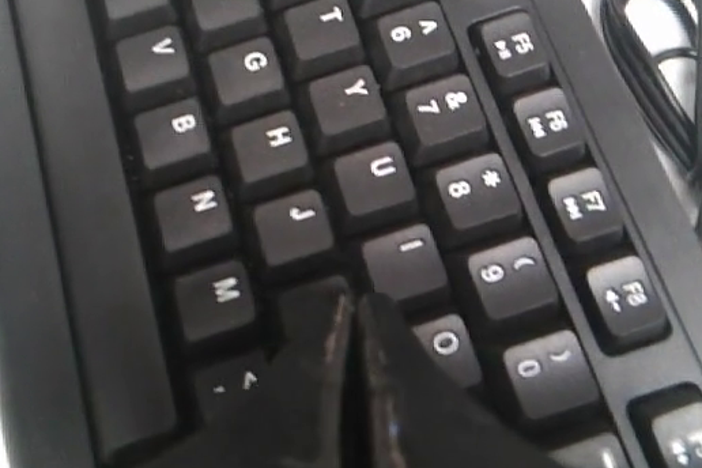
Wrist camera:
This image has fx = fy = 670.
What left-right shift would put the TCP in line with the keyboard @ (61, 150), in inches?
2.5 inches to the left.
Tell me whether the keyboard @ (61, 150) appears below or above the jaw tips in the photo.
Above.
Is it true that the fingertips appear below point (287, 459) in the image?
Nope.
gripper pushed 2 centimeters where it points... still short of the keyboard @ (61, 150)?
Yep.
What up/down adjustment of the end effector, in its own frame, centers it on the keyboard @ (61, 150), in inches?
1.2 inches up.
